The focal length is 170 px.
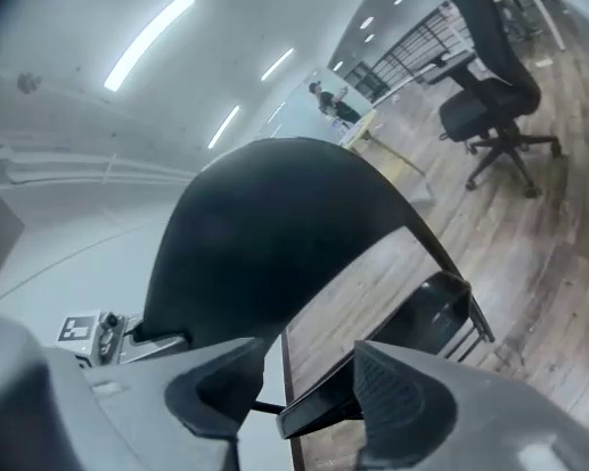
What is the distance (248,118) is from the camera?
4.372m

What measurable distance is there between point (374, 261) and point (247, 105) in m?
5.253

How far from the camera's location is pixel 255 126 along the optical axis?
448.3 cm

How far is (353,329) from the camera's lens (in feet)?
3.289

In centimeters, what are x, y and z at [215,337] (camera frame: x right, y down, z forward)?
(-9.8, 12.1, 17.8)

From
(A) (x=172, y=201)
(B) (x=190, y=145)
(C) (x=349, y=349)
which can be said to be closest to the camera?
(C) (x=349, y=349)

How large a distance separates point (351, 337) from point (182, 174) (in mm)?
3714

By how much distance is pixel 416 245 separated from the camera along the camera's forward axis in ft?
3.127

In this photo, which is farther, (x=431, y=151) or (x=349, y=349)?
(x=431, y=151)

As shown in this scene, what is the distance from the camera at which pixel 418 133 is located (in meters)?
1.644

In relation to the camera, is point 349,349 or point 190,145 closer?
point 349,349

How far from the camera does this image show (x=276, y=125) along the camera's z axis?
4554mm

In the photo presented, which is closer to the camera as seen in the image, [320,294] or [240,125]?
[320,294]

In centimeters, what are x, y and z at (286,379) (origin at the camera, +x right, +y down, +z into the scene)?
(-8.7, 116.6, 111.5)

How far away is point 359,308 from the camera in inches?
42.41

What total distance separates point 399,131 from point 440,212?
2.007 metres

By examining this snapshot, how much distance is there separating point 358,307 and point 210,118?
5135mm

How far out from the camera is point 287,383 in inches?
42.51

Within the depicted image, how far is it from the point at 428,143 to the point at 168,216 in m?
3.447

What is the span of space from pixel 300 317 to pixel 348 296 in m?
0.681

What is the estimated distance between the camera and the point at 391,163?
4.200 feet

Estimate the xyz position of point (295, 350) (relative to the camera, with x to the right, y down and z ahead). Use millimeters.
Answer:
(-4, 1067, 1376)

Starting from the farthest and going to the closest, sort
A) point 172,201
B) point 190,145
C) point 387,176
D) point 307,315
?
point 190,145 > point 172,201 > point 307,315 > point 387,176
